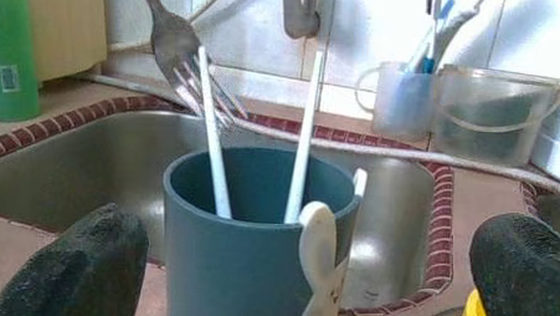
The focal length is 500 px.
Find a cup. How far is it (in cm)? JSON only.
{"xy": [250, 269], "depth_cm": 18.6}
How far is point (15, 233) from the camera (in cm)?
33.5
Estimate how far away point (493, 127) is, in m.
0.488
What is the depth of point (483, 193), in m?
0.473
